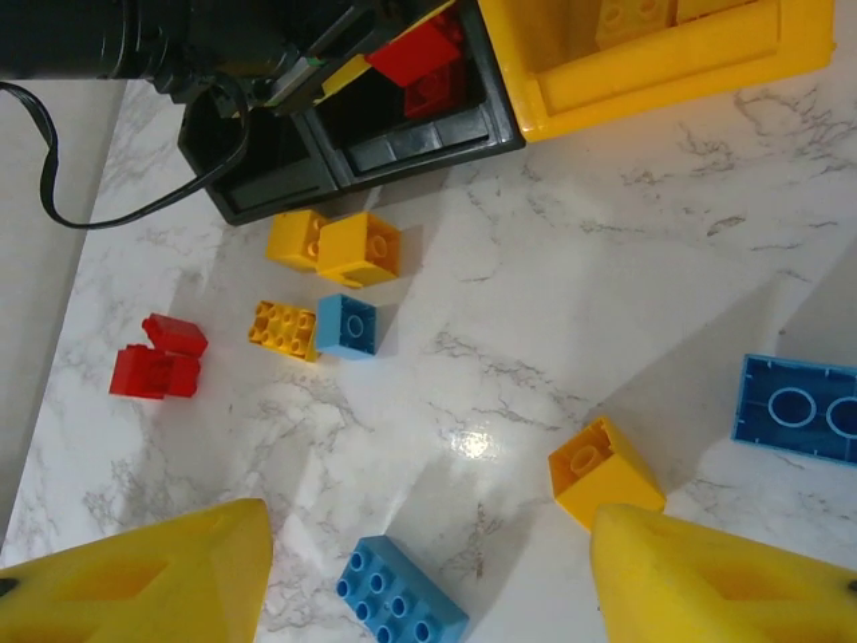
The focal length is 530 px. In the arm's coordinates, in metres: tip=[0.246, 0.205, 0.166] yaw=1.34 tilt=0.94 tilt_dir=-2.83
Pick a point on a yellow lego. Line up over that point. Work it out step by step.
Yellow lego: pixel (605, 469)
Where the gripper would land: (655, 518)
Gap right in the image ~ -0.007 m
Gap up in the image ~ 0.018 m
Image right, in the arm's axes = (cos(yaw), sin(yaw)) = (cos(1.34), sin(1.34)) = (0.229, 0.973)
Image up, in the arm's axes = (-sin(yaw), cos(yaw)) = (-0.973, 0.229)
Move = gap right * image right + gap up * image up = -0.007 * (0.229, 0.973) + 0.018 * (-0.973, 0.229) = (-0.019, -0.003) m
New position = tip + move = (0.246, 0.205) + (-0.019, -0.003) = (0.227, 0.202) m
Distance to move = sqrt((-0.019)**2 + (-0.003)**2) = 0.019 m
Lined up before moving (within 0.02 m)? 0.019 < 0.02, so yes
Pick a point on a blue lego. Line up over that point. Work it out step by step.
Blue lego: pixel (402, 592)
Where the gripper would land: (655, 518)
Gap right in the image ~ -0.112 m
Gap up in the image ~ -0.034 m
Image right, in the arm's axes = (cos(yaw), sin(yaw)) = (cos(1.34), sin(1.34)) = (0.229, 0.973)
Image up, in the arm's axes = (-sin(yaw), cos(yaw)) = (-0.973, 0.229)
Move = gap right * image right + gap up * image up = -0.112 * (0.229, 0.973) + (-0.034) * (-0.973, 0.229) = (0.007, -0.117) m
New position = tip + move = (0.246, 0.205) + (0.007, -0.117) = (0.253, 0.088) m
Distance to move = sqrt(0.007**2 + (-0.117)**2) = 0.117 m
Lined up before moving (within 0.02 m)? 0.117 >= 0.02, so no
